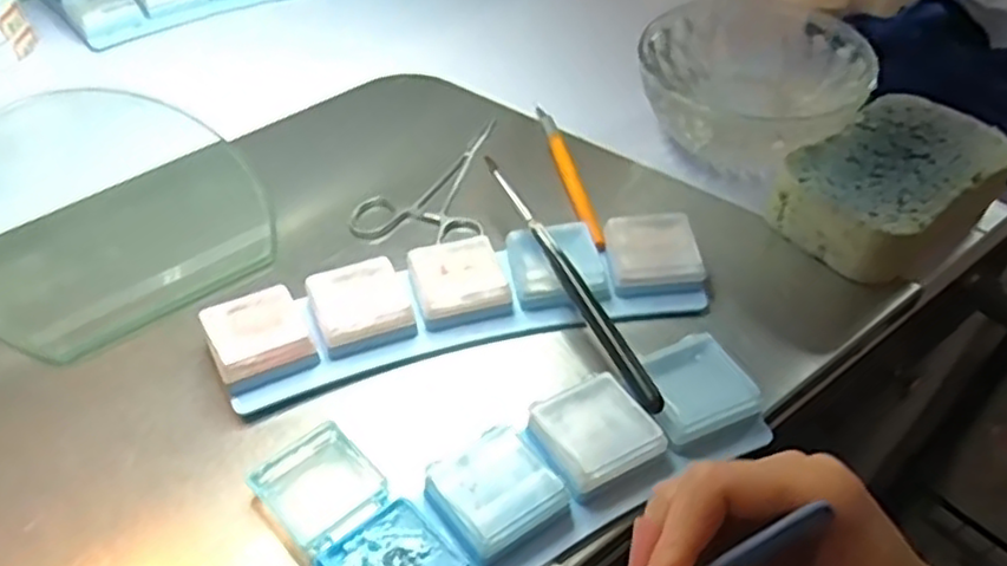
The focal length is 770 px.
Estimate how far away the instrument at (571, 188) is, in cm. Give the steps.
Endpoints: (540, 108), (601, 252)
Real size: about 8.5 cm
Apparent size = sqrt((601 - 540)^2 + (252 - 108)^2) = 156 px
Distance = focal length * real size / apparent size = 770 * 8.5 / 156 = 42.0 cm
